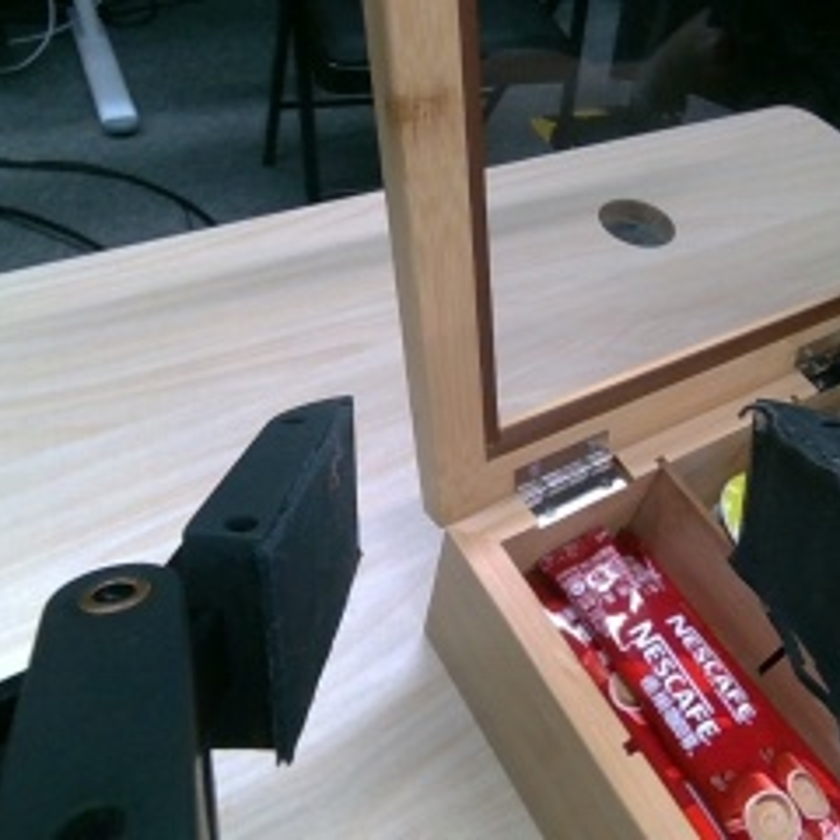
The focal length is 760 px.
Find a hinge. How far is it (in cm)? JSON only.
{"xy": [575, 477], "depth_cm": 25.0}
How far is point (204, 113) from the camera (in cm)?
159.4
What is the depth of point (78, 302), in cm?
36.6
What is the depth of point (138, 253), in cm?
39.4
